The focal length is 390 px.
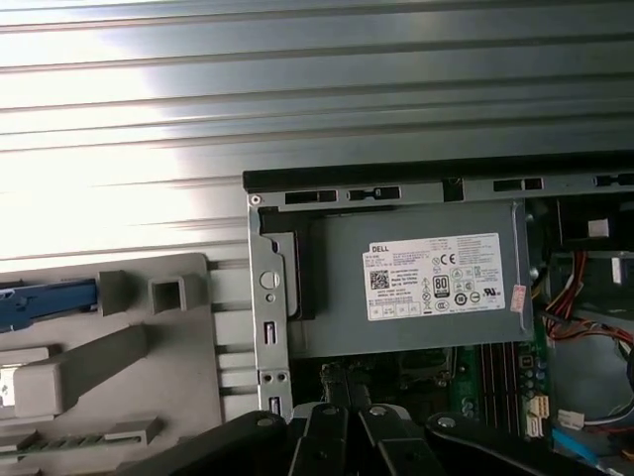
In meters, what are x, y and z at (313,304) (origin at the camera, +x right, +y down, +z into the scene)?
(-0.002, 0.033, 0.208)

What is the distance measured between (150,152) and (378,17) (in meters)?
0.256

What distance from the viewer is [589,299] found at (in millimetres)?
362

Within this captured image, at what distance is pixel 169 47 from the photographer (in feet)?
1.221

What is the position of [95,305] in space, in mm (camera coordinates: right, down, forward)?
(-183, 52, 321)

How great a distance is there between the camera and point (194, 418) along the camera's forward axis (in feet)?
1.174

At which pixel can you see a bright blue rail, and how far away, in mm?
[45,298], 261 mm

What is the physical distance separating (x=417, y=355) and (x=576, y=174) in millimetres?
199

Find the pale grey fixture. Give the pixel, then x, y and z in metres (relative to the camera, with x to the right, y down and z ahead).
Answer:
(120, 347), at (-0.157, 0.083, 0.311)

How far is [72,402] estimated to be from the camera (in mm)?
232

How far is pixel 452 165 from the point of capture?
0.675 feet

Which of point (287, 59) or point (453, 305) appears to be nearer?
point (453, 305)

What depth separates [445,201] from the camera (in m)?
0.208

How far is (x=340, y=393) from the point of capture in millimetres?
141

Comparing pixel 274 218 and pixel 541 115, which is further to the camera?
pixel 541 115

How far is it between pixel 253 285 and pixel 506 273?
0.139 meters

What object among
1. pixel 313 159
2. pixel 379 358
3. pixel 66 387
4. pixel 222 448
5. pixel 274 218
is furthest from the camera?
pixel 313 159

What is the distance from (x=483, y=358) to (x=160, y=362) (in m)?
0.294

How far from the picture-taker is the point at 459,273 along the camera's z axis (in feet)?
0.708
